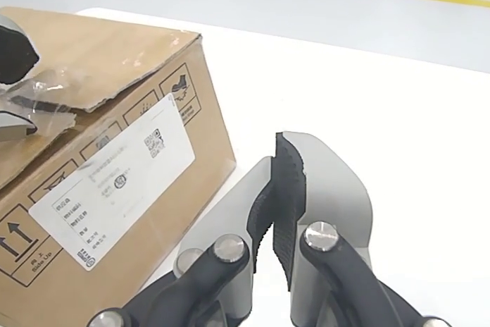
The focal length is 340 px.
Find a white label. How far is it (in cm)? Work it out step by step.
Location: (86, 214)
Endpoints: (57, 241), (186, 132)
Apparent size = sqrt((186 - 57)**2 + (241 - 132)**2) = 169 px
Physical size ~ 12.5 cm
Distance from the camera = focal length * physical size / apparent size = 340 * 12.5 / 169 = 25.1 cm
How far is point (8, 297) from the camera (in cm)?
19.7
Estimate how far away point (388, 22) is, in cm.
184.4
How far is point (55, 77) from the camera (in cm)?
25.0
